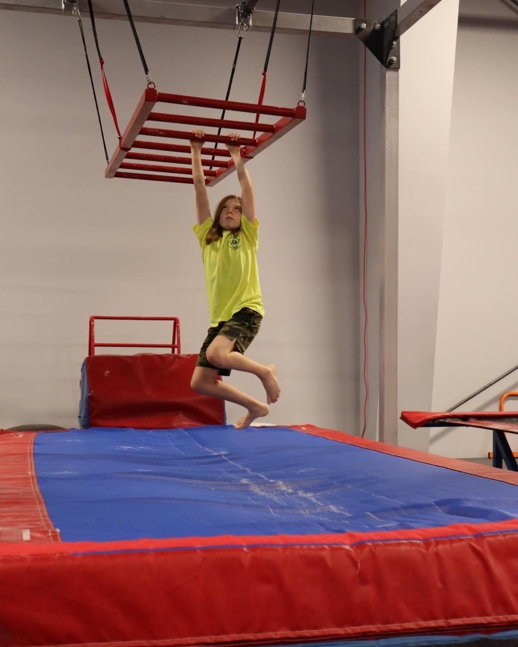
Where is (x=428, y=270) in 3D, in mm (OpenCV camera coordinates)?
(1296, -408, 5430)

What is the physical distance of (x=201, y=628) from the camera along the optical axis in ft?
4.62

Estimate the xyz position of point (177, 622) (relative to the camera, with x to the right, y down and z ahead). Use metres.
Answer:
(-0.16, 0.59, 1.40)

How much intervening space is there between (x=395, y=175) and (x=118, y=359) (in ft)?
7.15

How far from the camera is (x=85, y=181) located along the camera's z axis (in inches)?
228

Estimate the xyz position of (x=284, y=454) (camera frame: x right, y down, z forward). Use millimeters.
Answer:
(115, 604, 3264)

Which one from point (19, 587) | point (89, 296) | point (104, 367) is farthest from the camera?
point (89, 296)

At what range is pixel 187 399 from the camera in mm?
4809

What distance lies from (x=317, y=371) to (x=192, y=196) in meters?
1.85

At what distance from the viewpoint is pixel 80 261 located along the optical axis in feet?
18.9

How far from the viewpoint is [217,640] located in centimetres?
141

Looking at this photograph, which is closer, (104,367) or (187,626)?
(187,626)

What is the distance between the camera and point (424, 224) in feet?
17.7

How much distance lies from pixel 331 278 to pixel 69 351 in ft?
7.61

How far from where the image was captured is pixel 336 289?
6.27 m

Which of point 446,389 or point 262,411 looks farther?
point 446,389

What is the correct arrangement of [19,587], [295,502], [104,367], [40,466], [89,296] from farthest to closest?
[89,296], [104,367], [40,466], [295,502], [19,587]

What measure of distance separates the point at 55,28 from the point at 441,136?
320 centimetres

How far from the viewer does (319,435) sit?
413 centimetres

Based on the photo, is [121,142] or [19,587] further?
[121,142]

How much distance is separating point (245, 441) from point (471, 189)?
11.8 ft

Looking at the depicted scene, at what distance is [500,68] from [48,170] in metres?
4.03

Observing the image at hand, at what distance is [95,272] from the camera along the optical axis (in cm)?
578
